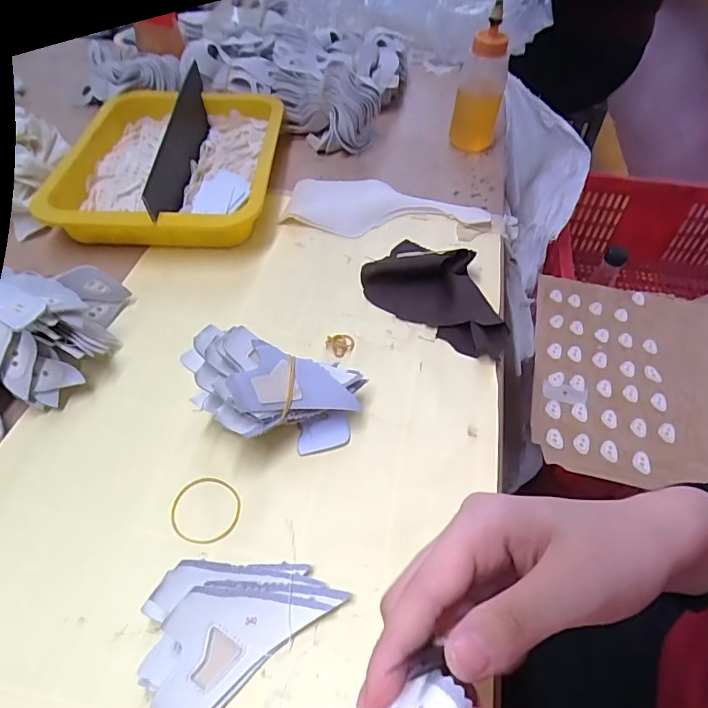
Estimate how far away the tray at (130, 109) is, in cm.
49.7
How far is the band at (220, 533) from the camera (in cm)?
29.3
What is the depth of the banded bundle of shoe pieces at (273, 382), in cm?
31.2
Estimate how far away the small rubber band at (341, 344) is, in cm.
37.7
